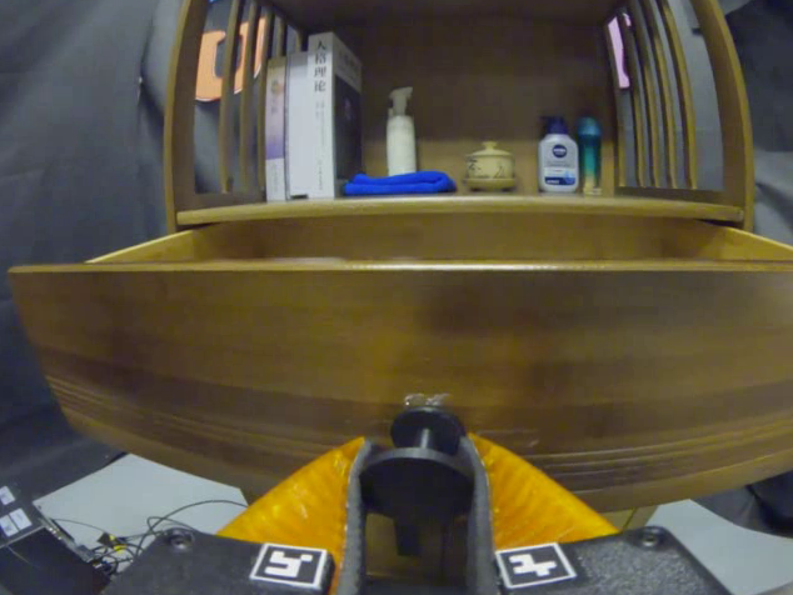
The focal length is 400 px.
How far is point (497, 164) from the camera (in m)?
0.542
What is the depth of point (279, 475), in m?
0.156
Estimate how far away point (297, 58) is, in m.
0.451
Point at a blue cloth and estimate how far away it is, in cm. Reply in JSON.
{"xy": [415, 184], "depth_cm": 49.8}
